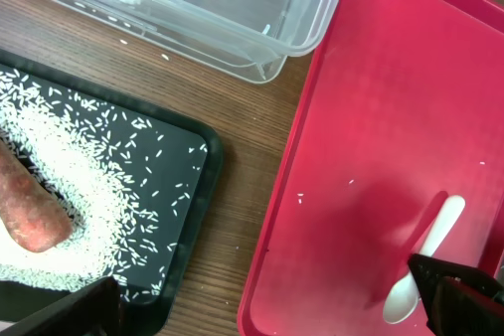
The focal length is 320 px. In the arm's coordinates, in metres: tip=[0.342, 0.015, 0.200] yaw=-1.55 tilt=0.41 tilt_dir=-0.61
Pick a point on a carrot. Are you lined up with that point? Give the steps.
Carrot: at (37, 222)
Where the gripper would land: (221, 187)
Offset right in the picture ≈ -0.135 m
Offset up in the picture ≈ -0.016 m
Picture right, in the arm's axes = (cos(yaw), sin(yaw)) = (cos(-1.55), sin(-1.55)) = (0.021, -1.000)
Picture up, in the arm's axes = (-sin(yaw), cos(yaw)) = (1.000, 0.021)
Move = offset right × picture right + offset up × picture up = -0.135 × (0.021, -1.000) + (-0.016) × (1.000, 0.021) = (-0.019, 0.135) m
Goal = tip + move = (0.342, 0.015) + (-0.019, 0.135) = (0.323, 0.150) m
Distance to move = √((-0.019)² + 0.135²) = 0.136 m
Lined up (within 0.02 m)? 0.136 ≥ 0.02, so no
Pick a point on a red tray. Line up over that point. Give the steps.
Red tray: at (434, 88)
Where the gripper would land: (221, 187)
Offset right in the picture ≈ 0.224 m
Offset up in the picture ≈ 0.100 m
Picture right, in the arm's axes = (cos(yaw), sin(yaw)) = (cos(-1.55), sin(-1.55)) = (0.021, -1.000)
Picture up, in the arm's axes = (-sin(yaw), cos(yaw)) = (1.000, 0.021)
Move = offset right × picture right + offset up × picture up = 0.224 × (0.021, -1.000) + 0.100 × (1.000, 0.021) = (0.105, -0.222) m
Goal = tip + move = (0.342, 0.015) + (0.105, -0.222) = (0.447, -0.207) m
Distance to move = √(0.105² + (-0.222)²) = 0.246 m
Lined up already (within 0.02 m)? 0.246 ≥ 0.02, so no
